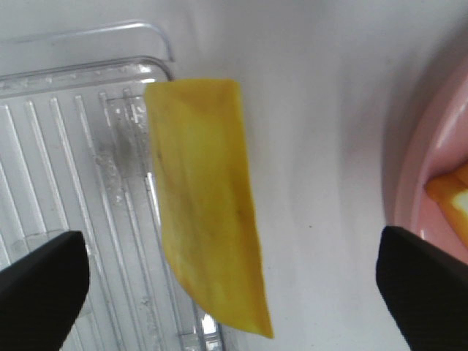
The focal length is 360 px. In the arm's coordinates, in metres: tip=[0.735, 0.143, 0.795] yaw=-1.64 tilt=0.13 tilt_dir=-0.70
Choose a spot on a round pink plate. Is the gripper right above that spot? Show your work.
Round pink plate: pixel (437, 149)
Spot straight below the gripper: (232, 254)
Offset right in the image ≈ 0.103 m
Offset up in the image ≈ 0.024 m
Image right, in the arm's axes = (cos(yaw), sin(yaw)) = (cos(-1.64), sin(-1.64)) = (-0.069, -0.998)
Image up, in the arm's axes = (-sin(yaw), cos(yaw)) = (0.998, -0.069)
Move = offset right × image right + offset up × image up = 0.103 × (-0.069, -0.998) + 0.024 × (0.998, -0.069) = (0.017, -0.104) m
New position = tip + move = (0.735, 0.143) + (0.017, -0.104) = (0.752, 0.039) m
Length of the move = √(0.017² + (-0.104)²) = 0.105 m
Lined up (within 0.02 m)? 0.105 ≥ 0.02, so no
